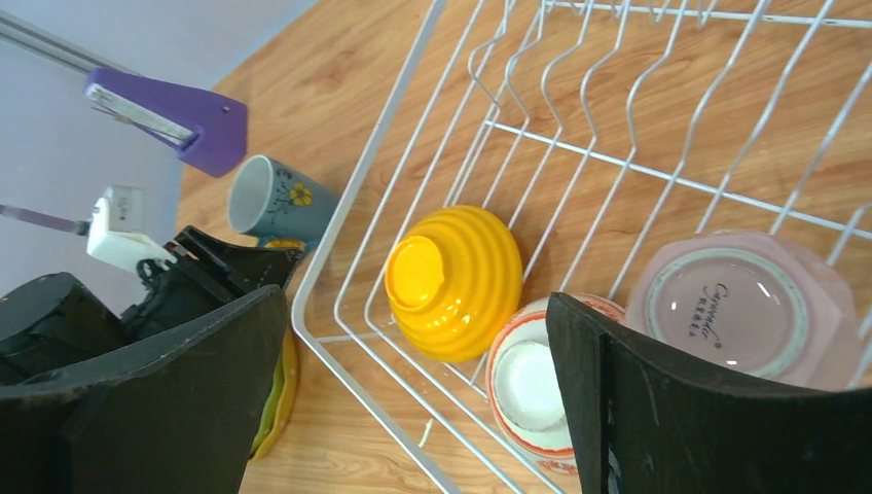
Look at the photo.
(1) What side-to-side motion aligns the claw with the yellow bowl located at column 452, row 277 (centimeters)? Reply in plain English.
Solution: It comes to 2.1 cm right.
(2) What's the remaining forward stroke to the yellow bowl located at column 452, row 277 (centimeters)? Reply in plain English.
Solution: Still 9.8 cm.
